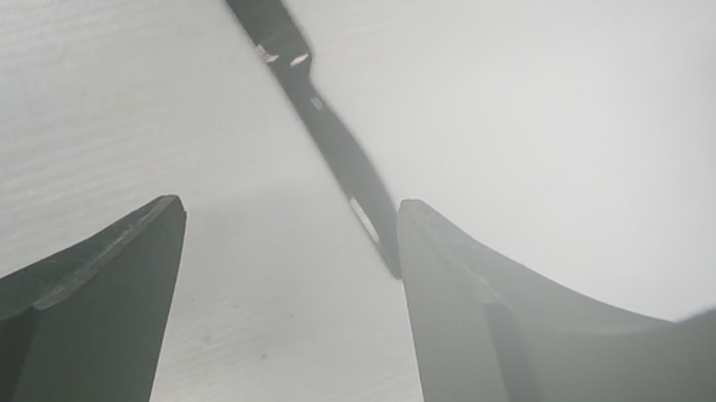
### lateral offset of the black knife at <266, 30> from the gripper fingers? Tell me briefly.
Just about 1.2 cm left.

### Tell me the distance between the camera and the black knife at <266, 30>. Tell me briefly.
Roughly 21.9 cm from the viewpoint.

